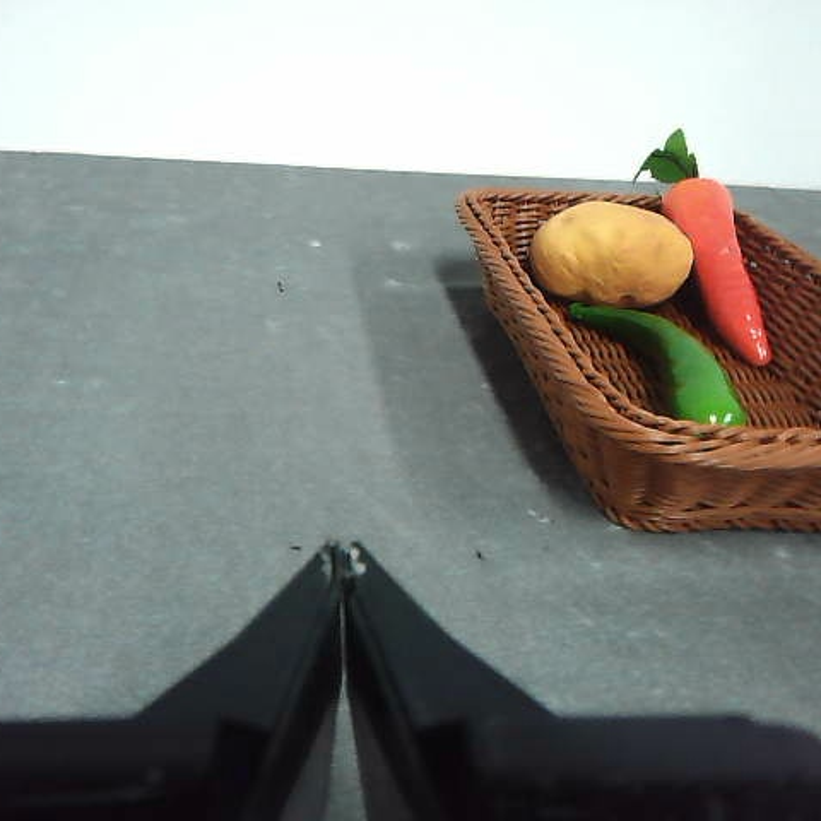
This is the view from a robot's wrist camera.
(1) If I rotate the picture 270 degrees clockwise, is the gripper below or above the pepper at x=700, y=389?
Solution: below
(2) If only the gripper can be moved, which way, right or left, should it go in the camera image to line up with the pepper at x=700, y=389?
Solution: right
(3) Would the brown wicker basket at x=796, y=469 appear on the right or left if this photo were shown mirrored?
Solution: left
